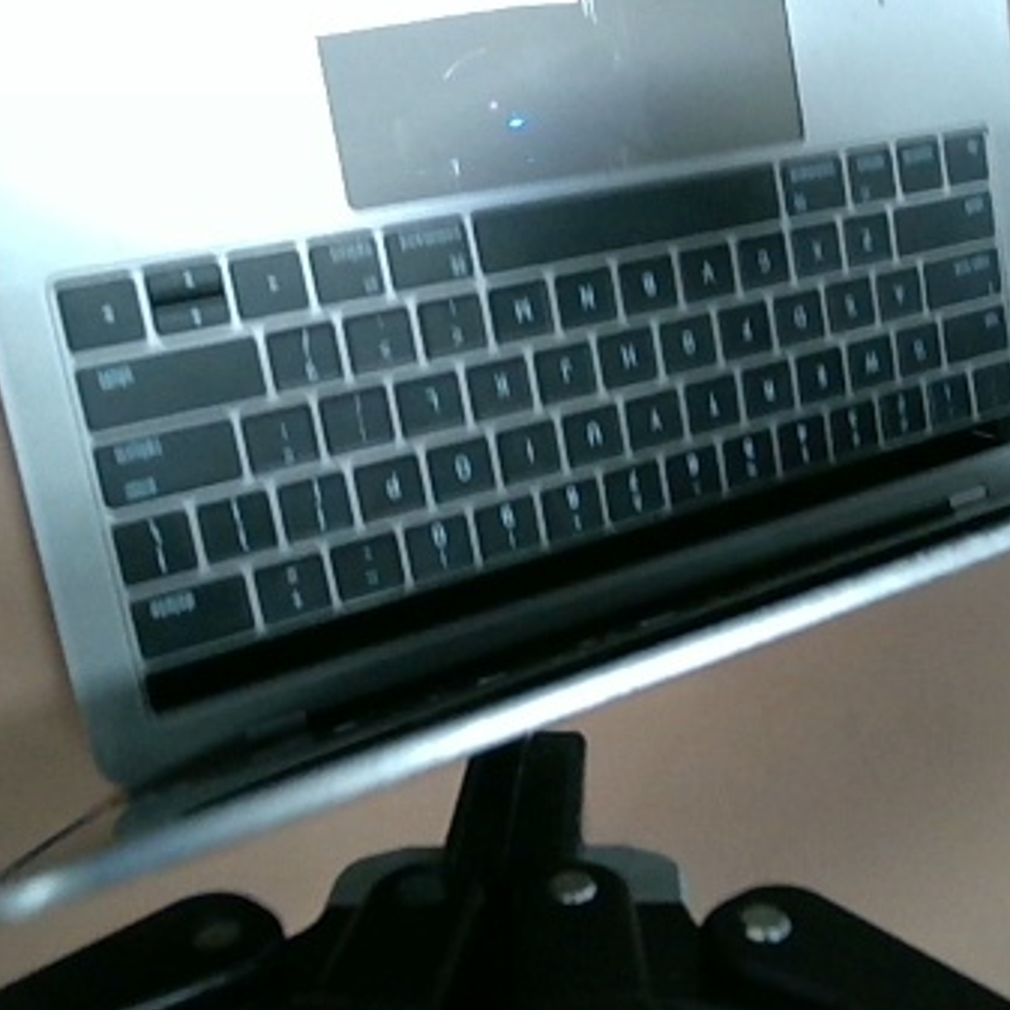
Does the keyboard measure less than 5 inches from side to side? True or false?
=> true
